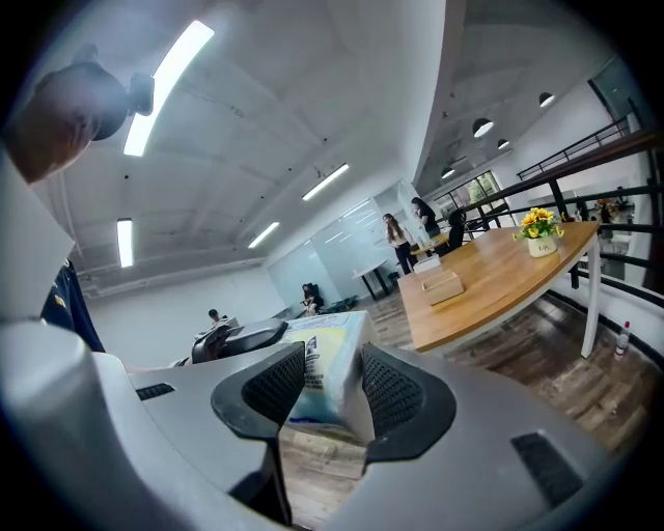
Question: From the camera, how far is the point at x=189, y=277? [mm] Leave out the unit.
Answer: 3258

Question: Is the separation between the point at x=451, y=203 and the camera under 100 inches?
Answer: No.

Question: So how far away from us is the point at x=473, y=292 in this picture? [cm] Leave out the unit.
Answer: 48.1

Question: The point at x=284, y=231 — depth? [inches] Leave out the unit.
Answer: 189.6

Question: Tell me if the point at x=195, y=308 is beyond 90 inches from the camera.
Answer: Yes.

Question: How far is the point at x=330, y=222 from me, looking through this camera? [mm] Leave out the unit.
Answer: 4253

